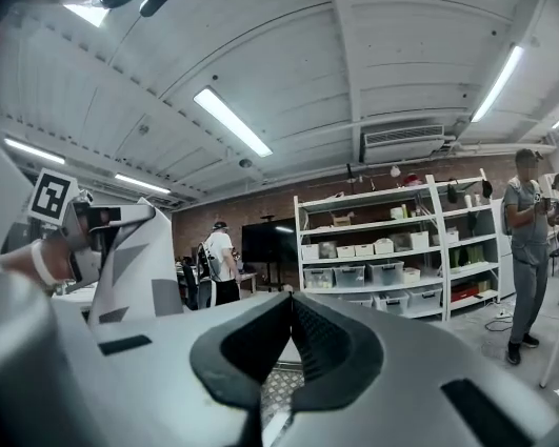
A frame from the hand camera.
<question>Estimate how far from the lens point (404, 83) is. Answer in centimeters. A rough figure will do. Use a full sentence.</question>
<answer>Point (404, 83) is at a depth of 108 cm.</answer>
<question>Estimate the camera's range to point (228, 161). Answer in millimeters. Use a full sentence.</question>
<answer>The range from the camera to point (228, 161) is 2525 mm.</answer>
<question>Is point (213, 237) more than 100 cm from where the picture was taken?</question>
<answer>Yes</answer>
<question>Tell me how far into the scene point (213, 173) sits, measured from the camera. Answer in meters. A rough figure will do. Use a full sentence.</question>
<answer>Along the camera's viewing axis, point (213, 173) is 3.20 m out.</answer>
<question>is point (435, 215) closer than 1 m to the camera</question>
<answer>No</answer>
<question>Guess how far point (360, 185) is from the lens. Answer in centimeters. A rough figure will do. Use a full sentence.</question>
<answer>Point (360, 185) lies at roughly 251 cm from the camera.</answer>
